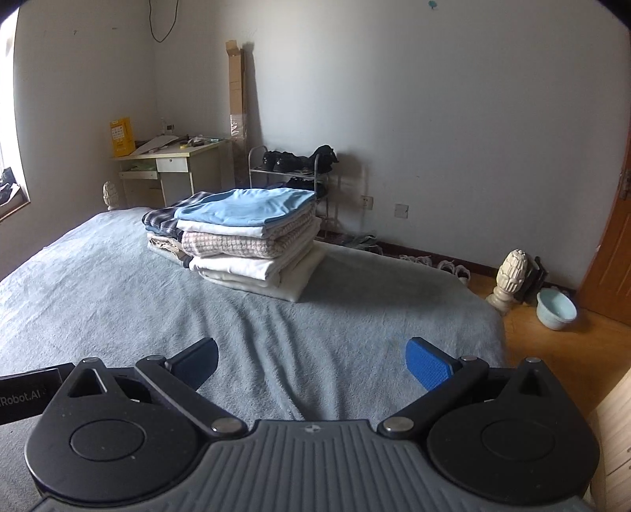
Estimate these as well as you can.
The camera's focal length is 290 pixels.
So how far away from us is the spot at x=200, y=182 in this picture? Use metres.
1.64 m
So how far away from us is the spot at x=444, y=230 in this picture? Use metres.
1.65 m
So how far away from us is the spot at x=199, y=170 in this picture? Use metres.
1.59 m
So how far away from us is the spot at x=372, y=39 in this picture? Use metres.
1.22 m
